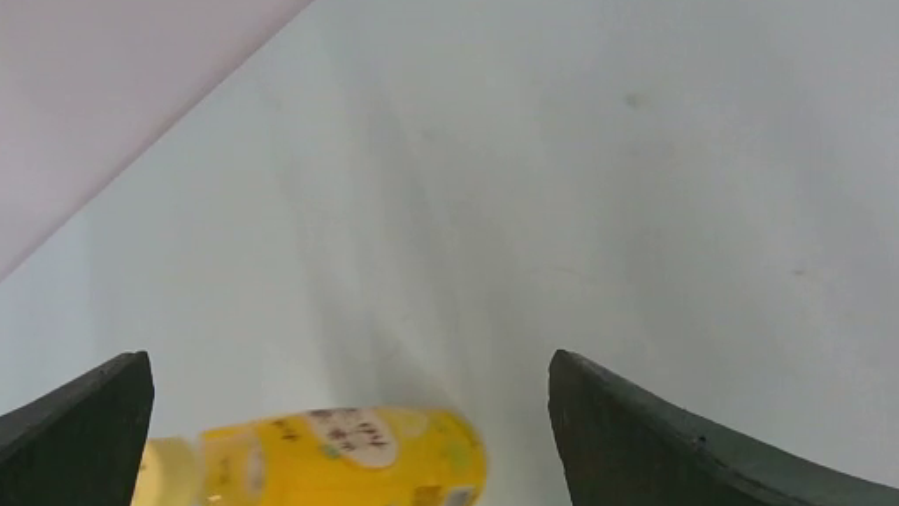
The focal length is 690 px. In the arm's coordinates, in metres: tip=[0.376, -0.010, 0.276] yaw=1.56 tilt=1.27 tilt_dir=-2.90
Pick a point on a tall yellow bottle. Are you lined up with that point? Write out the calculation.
Tall yellow bottle: pixel (329, 471)
Going straight down, the gripper lands at: (681, 436)
Offset right in the picture ≈ -0.116 m
Offset up in the picture ≈ -0.016 m
Picture right, in the arm's axes = (cos(yaw), sin(yaw)) = (cos(1.56), sin(1.56)) = (0.011, 1.000)
Picture up, in the arm's axes = (-sin(yaw), cos(yaw)) = (-1.000, 0.011)
Move = offset right × picture right + offset up × picture up = -0.116 × (0.011, 1.000) + (-0.016) × (-1.000, 0.011) = (0.015, -0.116) m
Goal = tip + move = (0.376, -0.010) + (0.015, -0.116) = (0.391, -0.126) m
Length of the move = √(0.015² + (-0.116)²) = 0.117 m
Lined up (within 0.02 m)? 0.117 ≥ 0.02, so no
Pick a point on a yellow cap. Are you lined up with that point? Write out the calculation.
Yellow cap: pixel (164, 494)
Going straight down, the gripper lands at: (681, 436)
Offset right in the picture ≈ -0.126 m
Offset up in the picture ≈ -0.026 m
Picture right, in the arm's axes = (cos(yaw), sin(yaw)) = (cos(1.56), sin(1.56)) = (0.011, 1.000)
Picture up, in the arm's axes = (-sin(yaw), cos(yaw)) = (-1.000, 0.011)
Move = offset right × picture right + offset up × picture up = -0.126 × (0.011, 1.000) + (-0.026) × (-1.000, 0.011) = (0.025, -0.126) m
Goal = tip + move = (0.376, -0.010) + (0.025, -0.126) = (0.401, -0.136) m
Length of the move = √(0.025² + (-0.126)²) = 0.128 m
Lined up (within 0.02 m)? 0.128 ≥ 0.02, so no
